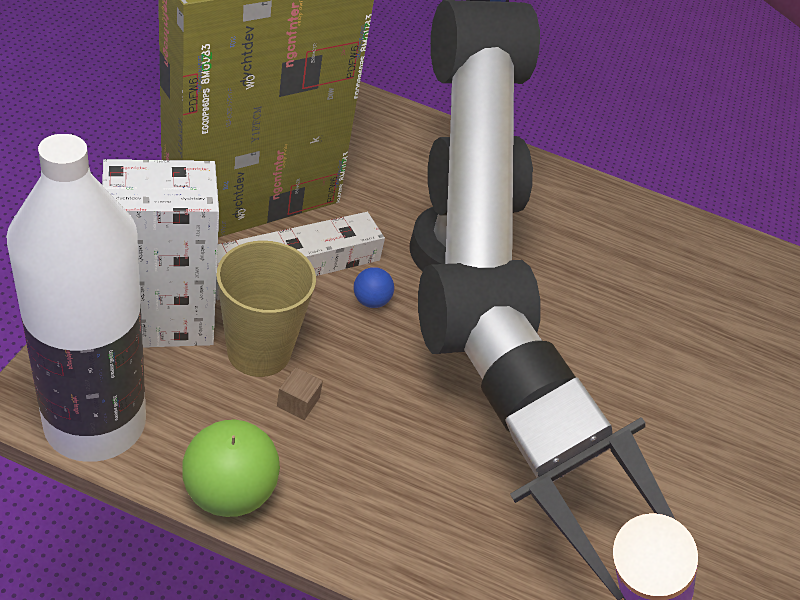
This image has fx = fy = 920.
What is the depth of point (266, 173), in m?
0.971
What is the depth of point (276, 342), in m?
0.843
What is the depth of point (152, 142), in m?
2.199
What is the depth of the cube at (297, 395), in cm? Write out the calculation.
Actual span ~ 4.0 cm
Edges: (289, 412), (309, 374)
Span in pixels = sqrt((309 - 289)**2 + (412 - 374)**2) = 43 px
Depth = focal length * actual span / span in pixels = 920 * 4.0 / 43 = 85.6 cm
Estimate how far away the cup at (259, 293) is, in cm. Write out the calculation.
Actual span ~ 12.7 cm
Edges: (236, 367), (277, 242)
Span in pixels = sqrt((277 - 236)**2 + (367 - 242)**2) = 132 px
Depth = focal length * actual span / span in pixels = 920 * 12.7 / 132 = 88.5 cm
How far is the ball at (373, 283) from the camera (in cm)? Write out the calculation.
Actual span ~ 4.1 cm
Edges: (373, 267), (373, 307)
Span in pixels = 307 - 267 = 40 px
Depth = focal length * actual span / span in pixels = 920 * 4.1 / 40 = 94.3 cm
